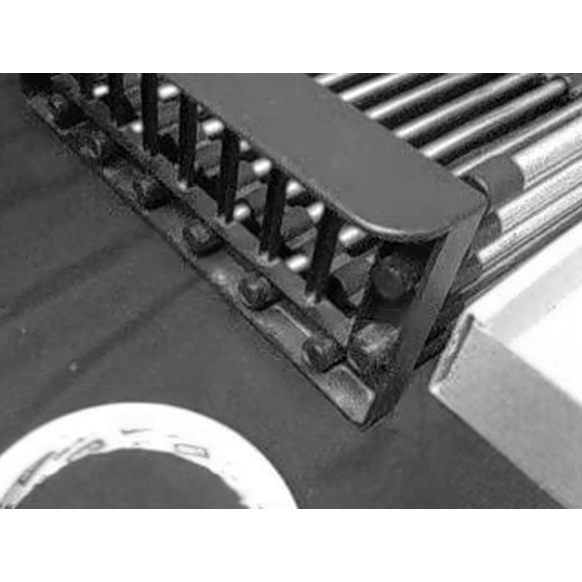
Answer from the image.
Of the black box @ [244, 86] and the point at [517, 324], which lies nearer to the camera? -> the black box @ [244, 86]
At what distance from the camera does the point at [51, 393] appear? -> roughly 217 mm
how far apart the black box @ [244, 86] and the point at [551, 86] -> roughly 217 mm
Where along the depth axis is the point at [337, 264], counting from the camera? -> roughly 257 mm
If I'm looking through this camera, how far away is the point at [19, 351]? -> roughly 227 mm
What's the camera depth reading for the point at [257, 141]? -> roughly 169 mm
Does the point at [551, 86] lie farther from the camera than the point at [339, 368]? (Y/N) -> Y
